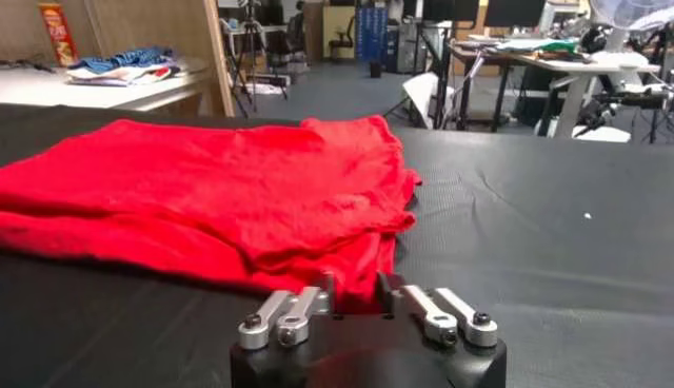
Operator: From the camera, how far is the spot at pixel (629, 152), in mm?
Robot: Approx. 486 mm.
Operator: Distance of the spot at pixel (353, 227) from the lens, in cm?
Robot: Approx. 27.5 cm.
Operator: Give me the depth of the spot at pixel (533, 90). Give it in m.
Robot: Approx. 3.402 m.
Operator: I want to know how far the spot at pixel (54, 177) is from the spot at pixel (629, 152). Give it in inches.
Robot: Approx. 29.2 in.
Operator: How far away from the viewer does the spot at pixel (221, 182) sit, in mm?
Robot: Approx. 388 mm.
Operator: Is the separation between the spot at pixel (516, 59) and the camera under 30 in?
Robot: No.
